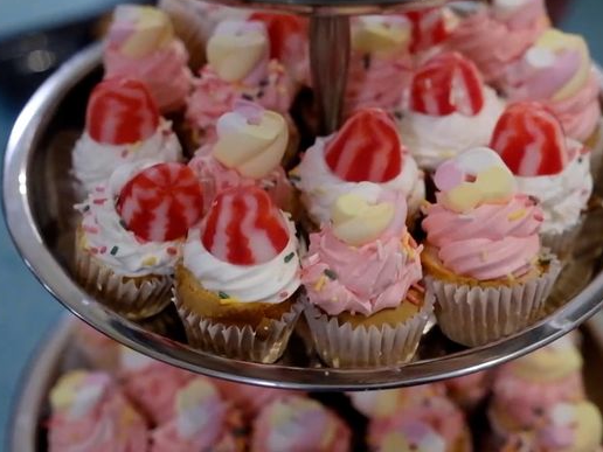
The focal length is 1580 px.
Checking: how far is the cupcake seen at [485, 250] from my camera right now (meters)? 0.577 m
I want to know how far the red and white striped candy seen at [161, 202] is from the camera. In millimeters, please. 577 mm
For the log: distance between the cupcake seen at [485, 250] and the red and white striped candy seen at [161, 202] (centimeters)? 12.0 cm
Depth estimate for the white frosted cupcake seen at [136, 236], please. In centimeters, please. 58.8 cm
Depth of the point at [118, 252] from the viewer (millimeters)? 588 mm
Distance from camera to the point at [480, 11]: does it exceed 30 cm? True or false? True
